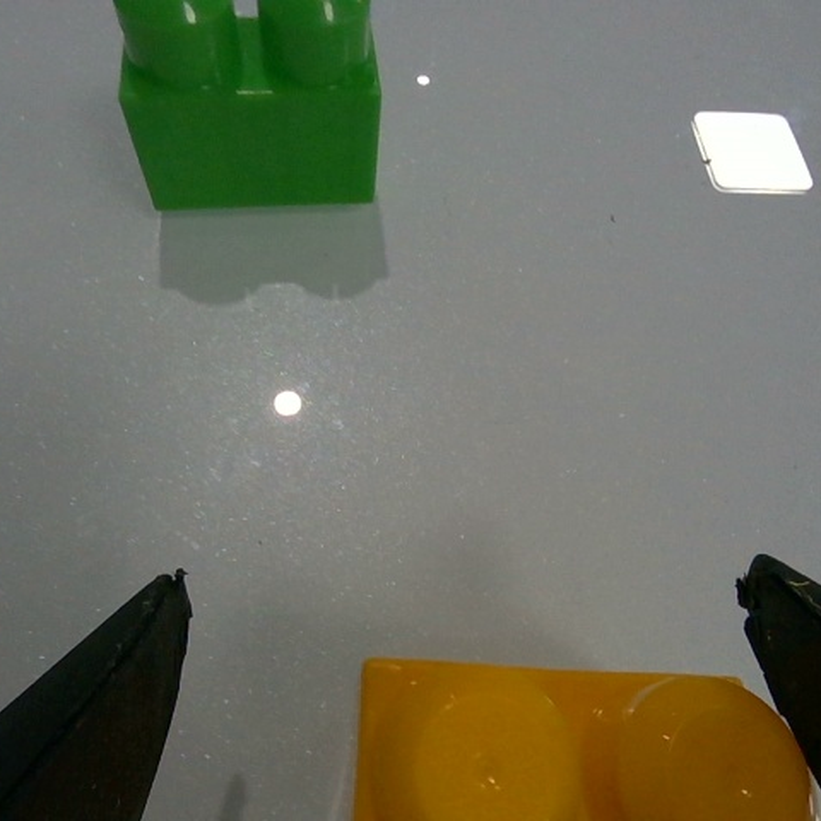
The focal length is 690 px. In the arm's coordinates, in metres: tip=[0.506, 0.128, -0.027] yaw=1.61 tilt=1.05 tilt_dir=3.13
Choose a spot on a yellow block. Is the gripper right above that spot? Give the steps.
Yellow block: pixel (462, 743)
Spot straight below the gripper: (400, 644)
Gap right in the picture ~ 0.000 m
Gap up in the picture ~ -0.025 m
Picture right, in the arm's axes = (cos(yaw), sin(yaw)) = (cos(1.61), sin(1.61)) = (-0.039, 0.999)
Picture up, in the arm's axes = (-sin(yaw), cos(yaw)) = (-0.999, -0.039)
Move = gap right * picture right + gap up * picture up = 0.000 * (-0.039, 0.999) + (-0.025) * (-0.999, -0.039) = (0.025, 0.001) m
Target = tip + move = (0.506, 0.128) + (0.025, 0.001) = (0.531, 0.129) m
Distance to move = sqrt(0.025**2 + 0.001**2) = 0.025 m
Lined up (within 0.02 m)? 0.025 >= 0.02, so no
